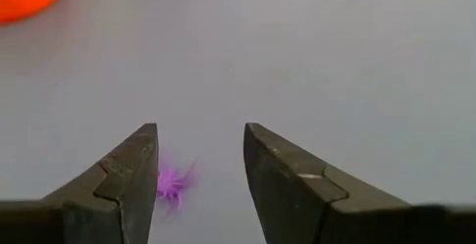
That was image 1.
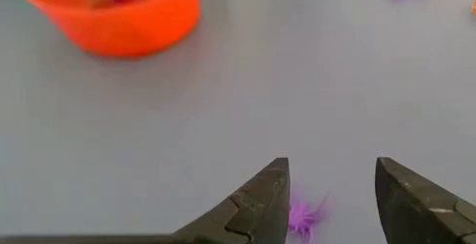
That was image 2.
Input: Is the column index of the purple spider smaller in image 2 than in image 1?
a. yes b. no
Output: b. no
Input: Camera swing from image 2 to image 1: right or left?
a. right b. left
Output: a. right
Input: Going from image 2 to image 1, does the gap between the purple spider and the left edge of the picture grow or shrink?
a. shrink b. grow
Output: a. shrink
